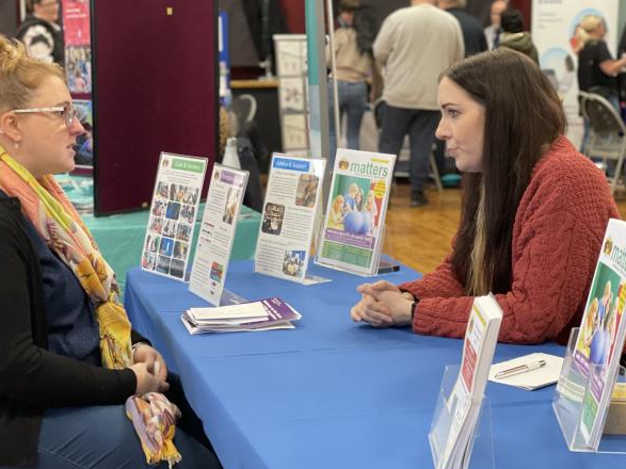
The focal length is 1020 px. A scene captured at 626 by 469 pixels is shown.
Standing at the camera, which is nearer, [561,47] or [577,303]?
[577,303]

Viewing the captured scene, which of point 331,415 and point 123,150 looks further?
point 123,150

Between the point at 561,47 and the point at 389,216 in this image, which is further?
the point at 561,47

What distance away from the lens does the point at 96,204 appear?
10.6 feet

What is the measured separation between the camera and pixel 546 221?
1822mm

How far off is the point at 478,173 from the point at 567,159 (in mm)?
285

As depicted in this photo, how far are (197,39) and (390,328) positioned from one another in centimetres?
169

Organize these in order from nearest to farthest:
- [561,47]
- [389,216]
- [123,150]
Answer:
[123,150] < [389,216] < [561,47]

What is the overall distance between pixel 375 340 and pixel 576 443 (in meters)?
0.63

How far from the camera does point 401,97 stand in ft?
23.6

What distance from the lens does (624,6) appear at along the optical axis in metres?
9.43

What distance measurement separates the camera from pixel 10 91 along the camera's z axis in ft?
5.89

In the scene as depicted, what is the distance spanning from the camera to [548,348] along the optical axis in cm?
185

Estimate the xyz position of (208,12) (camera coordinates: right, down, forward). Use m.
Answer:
(-0.35, -0.74, 3.40)

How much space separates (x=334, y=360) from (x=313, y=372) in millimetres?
82

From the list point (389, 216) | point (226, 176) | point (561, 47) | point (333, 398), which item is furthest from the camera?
point (561, 47)

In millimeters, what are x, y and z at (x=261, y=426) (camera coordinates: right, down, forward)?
(-73, 274, 1454)

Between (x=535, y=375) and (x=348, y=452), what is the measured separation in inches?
17.7

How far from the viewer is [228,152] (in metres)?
4.03

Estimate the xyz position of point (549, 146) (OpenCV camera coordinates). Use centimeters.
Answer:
(46, -17, 197)

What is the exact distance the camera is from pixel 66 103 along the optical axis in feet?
6.08

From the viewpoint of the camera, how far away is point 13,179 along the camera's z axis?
1.74m

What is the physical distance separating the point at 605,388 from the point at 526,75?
2.74 feet
